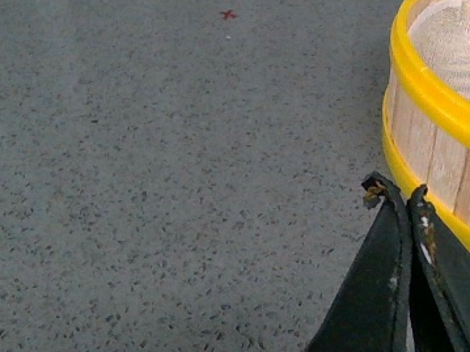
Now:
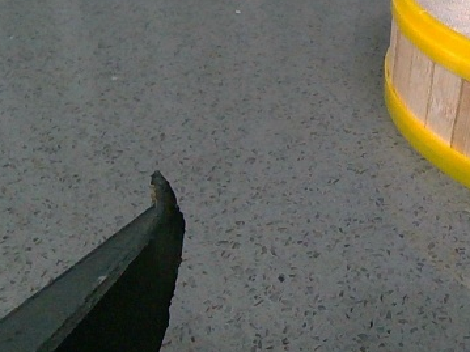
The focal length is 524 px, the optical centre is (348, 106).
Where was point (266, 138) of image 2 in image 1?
[255, 196]
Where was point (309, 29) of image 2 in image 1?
[303, 58]
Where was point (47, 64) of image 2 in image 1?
[24, 104]
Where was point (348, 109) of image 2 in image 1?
[344, 158]
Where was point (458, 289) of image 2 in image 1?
out of view
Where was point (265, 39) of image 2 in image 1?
[256, 71]
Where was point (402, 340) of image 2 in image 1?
out of view
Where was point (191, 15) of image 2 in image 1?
[179, 40]
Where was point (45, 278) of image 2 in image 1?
out of view
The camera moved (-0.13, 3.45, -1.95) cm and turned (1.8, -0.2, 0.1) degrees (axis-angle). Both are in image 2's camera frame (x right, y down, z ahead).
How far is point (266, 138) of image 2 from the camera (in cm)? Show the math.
Match in image 1: (255, 196)
Lens distortion: small
With the camera's turn undone = (255, 196) rotated by (-1.8, 0.2, -0.1) degrees = (257, 213)
Shift in y = 213 - 138 = 75 px
Pixels from centre = 213 - 106 = 107 px
Depth = (focal length * move down - pixels from centre * move ahead) / shift = (524 * 3.45 - 107 * (-1.95)) / 75 = (1807.8 - (-208.65)) / 75 = 2016.45 / 75 = 26.9 cm
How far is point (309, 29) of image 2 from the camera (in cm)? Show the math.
Match in image 1: (303, 58)
Lens distortion: small
With the camera's turn undone = (303, 58) rotated by (-1.8, 0.2, -0.1) degrees = (305, 75)
Shift in y = 75 - 29 = 46 px
Pixels from centre = 75 - 106 = -31 px
Depth = (focal length * move down - pixels from centre * move ahead) / shift = (524 * 3.45 - (-31) * (-1.95)) / 46 = (1807.8 - 60.45) / 46 = 1747.35 / 46 = 38.0 cm
